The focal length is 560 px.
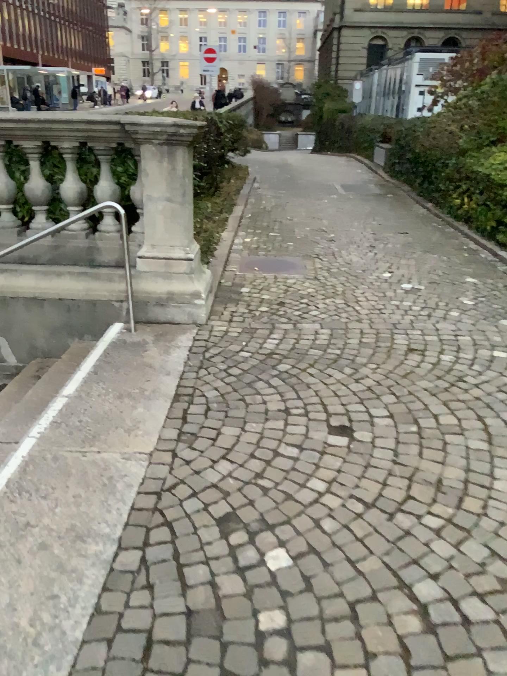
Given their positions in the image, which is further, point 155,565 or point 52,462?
point 52,462

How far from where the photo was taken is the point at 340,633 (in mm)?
1737

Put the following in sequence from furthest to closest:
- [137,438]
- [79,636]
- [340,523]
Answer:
[137,438], [340,523], [79,636]

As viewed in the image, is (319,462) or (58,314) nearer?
(319,462)

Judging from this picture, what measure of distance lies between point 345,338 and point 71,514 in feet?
7.79

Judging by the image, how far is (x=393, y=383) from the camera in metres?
3.36

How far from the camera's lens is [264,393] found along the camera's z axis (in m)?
3.24

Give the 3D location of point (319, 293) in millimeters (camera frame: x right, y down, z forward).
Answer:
(595, -332, 4945)

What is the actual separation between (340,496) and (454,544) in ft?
1.58

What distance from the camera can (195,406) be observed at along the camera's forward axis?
3.06 metres

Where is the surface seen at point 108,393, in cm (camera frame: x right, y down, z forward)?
(-82, 36, 319)

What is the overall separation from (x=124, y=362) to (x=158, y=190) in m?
1.31

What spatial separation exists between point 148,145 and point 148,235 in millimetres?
635

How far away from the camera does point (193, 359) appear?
3639 millimetres

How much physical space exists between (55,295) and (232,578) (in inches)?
114

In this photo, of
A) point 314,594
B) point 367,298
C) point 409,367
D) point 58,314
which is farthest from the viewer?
point 367,298

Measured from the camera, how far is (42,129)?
13.4ft

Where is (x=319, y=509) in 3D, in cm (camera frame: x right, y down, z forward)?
(28, 74, 229)

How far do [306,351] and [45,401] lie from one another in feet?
5.58

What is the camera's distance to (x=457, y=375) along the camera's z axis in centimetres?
344

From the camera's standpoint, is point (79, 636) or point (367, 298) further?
point (367, 298)

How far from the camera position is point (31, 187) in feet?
13.9

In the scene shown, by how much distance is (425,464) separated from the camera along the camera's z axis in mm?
2570
